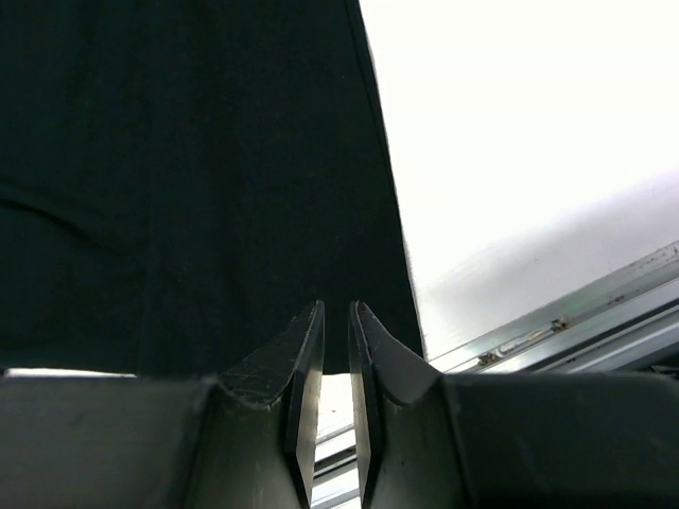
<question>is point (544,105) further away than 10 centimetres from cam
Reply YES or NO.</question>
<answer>YES</answer>
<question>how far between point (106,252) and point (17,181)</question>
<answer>about 8.3 centimetres</answer>
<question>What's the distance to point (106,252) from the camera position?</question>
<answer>about 29.6 centimetres</answer>
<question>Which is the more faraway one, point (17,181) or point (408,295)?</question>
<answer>point (17,181)</answer>
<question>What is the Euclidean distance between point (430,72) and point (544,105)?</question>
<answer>about 6.4 centimetres</answer>
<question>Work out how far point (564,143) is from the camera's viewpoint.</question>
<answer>about 21.8 centimetres</answer>
